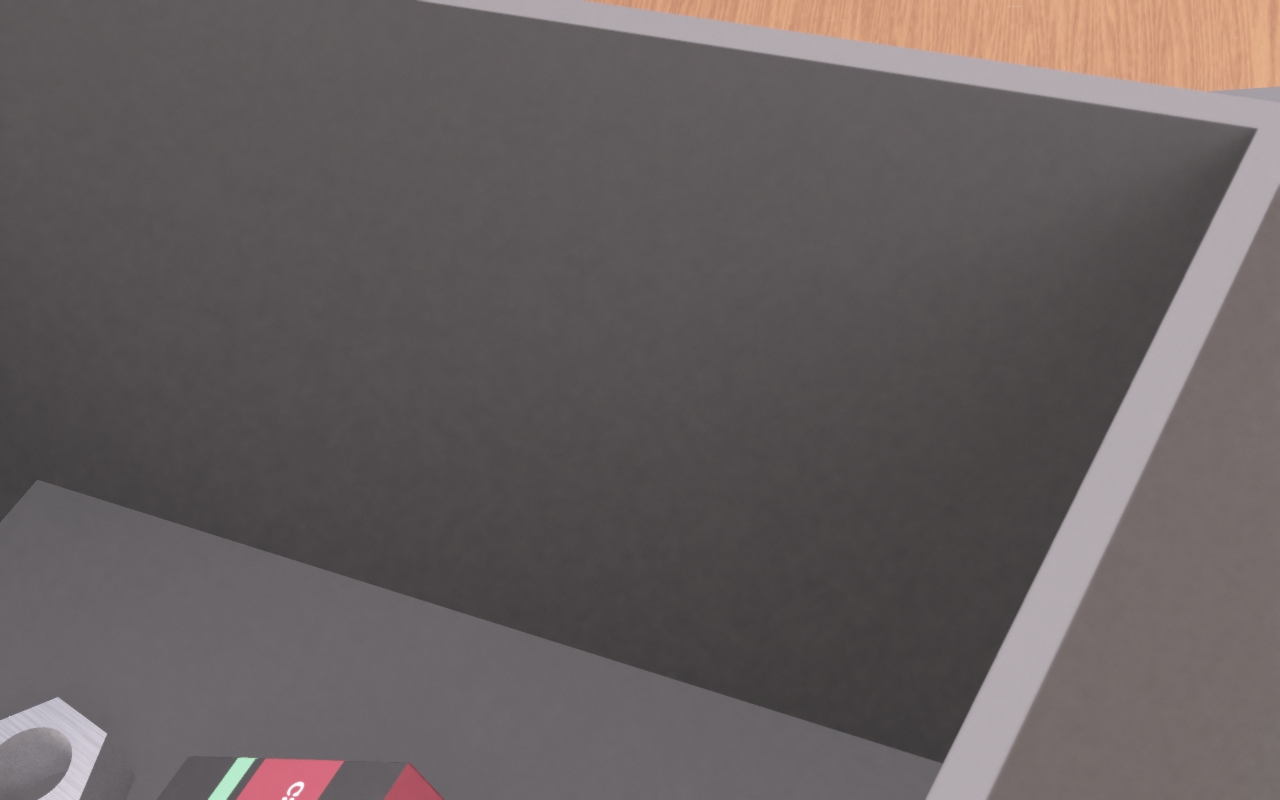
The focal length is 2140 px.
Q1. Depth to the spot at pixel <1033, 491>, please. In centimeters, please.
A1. 43.2 cm from the camera.

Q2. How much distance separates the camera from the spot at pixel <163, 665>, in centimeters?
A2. It's roughly 60.4 cm from the lens.

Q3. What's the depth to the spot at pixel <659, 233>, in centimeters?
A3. About 43.0 cm from the camera.

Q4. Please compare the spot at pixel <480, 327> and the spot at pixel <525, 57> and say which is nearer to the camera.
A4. The spot at pixel <525, 57> is nearer the lens.

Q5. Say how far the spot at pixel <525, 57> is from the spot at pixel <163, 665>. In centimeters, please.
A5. They're about 26.3 cm apart.

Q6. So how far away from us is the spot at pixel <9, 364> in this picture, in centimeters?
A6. Close to 62.0 cm.

